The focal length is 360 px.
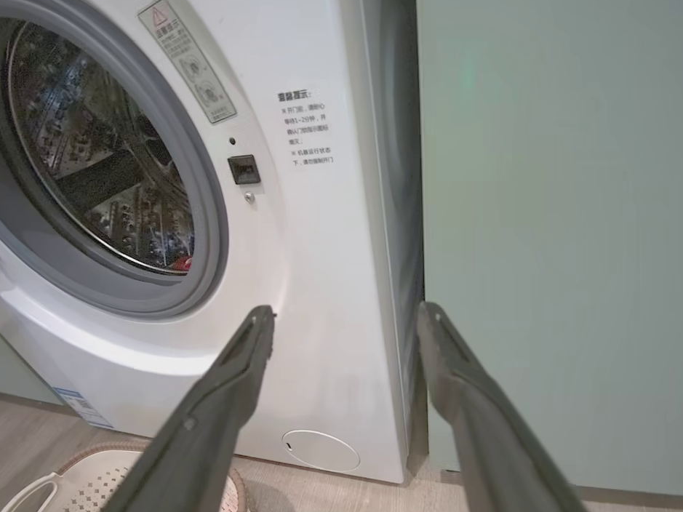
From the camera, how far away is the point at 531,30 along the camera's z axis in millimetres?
178

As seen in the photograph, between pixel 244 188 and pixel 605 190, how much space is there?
0.254m

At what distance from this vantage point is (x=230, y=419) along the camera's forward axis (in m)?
0.071

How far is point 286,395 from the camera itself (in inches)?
16.68

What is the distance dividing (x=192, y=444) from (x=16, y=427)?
102.7 centimetres

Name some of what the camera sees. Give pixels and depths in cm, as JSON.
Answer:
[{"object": "steel drum", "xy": [97, 161], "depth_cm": 59.0}]

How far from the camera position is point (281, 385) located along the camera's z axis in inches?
16.23

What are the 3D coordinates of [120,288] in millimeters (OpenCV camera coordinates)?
(-281, 42, 447)

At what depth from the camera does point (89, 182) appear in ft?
1.832

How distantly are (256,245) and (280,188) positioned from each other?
8.1cm

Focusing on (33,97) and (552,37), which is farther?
(33,97)

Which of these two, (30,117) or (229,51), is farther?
(30,117)

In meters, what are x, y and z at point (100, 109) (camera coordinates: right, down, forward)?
(-0.412, -0.250, 0.594)

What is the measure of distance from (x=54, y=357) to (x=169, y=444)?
0.627 meters

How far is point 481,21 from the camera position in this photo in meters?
0.181

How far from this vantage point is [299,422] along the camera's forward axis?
1.492 feet

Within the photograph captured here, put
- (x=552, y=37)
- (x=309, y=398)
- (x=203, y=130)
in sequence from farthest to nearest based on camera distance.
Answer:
(x=309, y=398) → (x=203, y=130) → (x=552, y=37)

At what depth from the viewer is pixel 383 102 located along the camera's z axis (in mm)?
225
